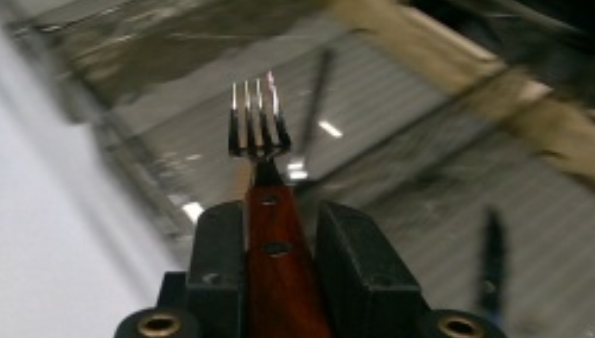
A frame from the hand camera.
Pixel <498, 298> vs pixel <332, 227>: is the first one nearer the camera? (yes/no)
no
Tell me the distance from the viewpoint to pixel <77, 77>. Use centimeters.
28.7
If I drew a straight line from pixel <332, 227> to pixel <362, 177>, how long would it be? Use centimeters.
18.1
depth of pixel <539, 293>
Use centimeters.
30.0
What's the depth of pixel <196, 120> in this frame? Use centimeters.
37.0
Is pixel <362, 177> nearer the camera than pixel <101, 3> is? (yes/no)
yes
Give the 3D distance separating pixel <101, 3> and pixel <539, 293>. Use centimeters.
41.4
